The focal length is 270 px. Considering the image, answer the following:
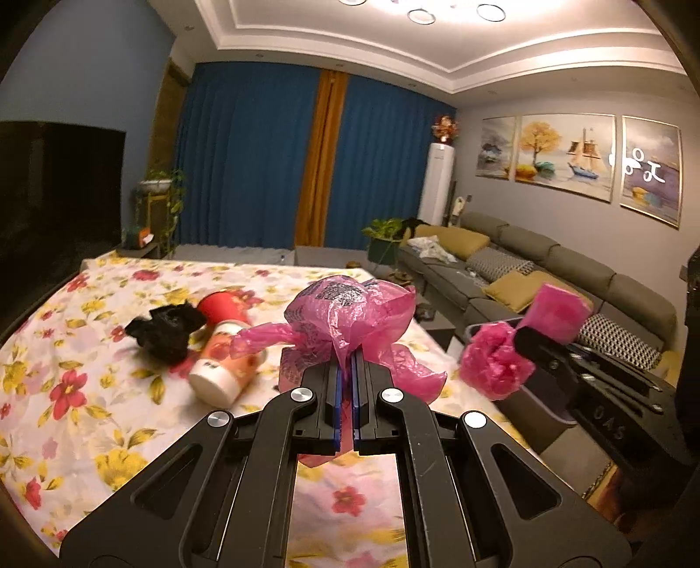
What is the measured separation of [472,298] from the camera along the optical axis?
5.682ft

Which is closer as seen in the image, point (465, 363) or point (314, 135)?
point (465, 363)

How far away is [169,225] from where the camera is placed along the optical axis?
1.932 meters

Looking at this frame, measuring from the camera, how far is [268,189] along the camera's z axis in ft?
10.027

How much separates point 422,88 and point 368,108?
81.5cm

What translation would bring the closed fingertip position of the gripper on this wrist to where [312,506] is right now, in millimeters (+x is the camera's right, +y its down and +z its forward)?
(-28, 154, 28)

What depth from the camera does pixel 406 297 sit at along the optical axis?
0.151 metres

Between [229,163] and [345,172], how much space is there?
4.859 feet

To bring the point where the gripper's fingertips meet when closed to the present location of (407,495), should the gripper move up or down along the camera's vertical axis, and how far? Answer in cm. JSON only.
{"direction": "down", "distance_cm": 1.7}

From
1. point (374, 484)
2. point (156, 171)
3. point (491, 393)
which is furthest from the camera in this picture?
point (156, 171)

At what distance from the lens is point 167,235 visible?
1939mm

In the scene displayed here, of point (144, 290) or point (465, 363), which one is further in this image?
point (144, 290)

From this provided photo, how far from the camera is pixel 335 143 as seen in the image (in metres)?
3.049

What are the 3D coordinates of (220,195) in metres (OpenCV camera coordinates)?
(-1.553, -1.018, 2.915)

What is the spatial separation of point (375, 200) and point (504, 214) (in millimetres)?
1670

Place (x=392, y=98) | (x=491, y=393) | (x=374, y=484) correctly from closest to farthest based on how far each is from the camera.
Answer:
1. (x=491, y=393)
2. (x=374, y=484)
3. (x=392, y=98)

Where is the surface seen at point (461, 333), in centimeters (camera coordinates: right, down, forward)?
(83.2, 39.8, 177.2)

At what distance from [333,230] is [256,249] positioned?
1.025m

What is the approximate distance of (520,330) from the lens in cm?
14.2

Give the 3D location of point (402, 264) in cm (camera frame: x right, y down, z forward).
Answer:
(58.0, -15.0, 273.8)

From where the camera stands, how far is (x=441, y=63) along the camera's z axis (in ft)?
7.442

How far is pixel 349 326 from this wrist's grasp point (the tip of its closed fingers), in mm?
21

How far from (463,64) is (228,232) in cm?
355.7

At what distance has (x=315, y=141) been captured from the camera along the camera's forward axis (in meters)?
2.977

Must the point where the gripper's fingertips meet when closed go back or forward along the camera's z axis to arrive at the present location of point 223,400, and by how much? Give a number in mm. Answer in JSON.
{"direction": "forward", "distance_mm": 97}

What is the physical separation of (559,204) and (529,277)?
894 mm

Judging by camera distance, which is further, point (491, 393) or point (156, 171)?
point (156, 171)
